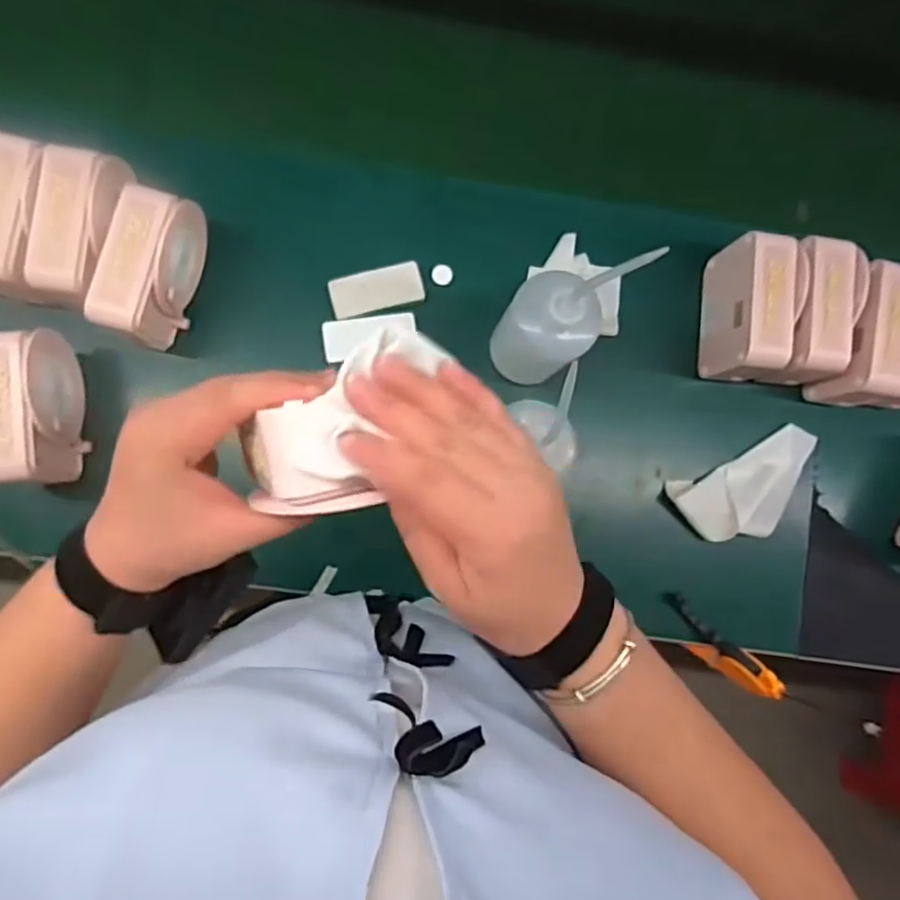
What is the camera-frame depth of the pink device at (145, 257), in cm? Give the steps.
Edges: (174, 195), (128, 334)
Physical size across the view ≈ 13.3 cm
Size in pixels = sqrt((174 - 128)^2 + (334 - 195)^2) = 146 px
Focal length ≈ 650 px
Distance = focal length * physical size / size in pixels = 650 * 13.3 / 146 = 59.2 cm
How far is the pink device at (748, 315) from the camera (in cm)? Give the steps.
Edges: (753, 230), (743, 381)
Physical size across the view ≈ 14.8 cm
Size in pixels = sqrt((753 - 743)^2 + (381 - 230)^2) = 151 px
Distance = focal length * physical size / size in pixels = 650 * 14.8 / 151 = 63.7 cm
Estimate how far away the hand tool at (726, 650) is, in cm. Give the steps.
Edges: (661, 597), (782, 699)
Physical size across the view ≈ 16.1 cm
Size in pixels = sqrt((782 - 661)^2 + (699 - 597)^2) = 158 px
Distance = focal length * physical size / size in pixels = 650 * 16.1 / 158 = 66.2 cm
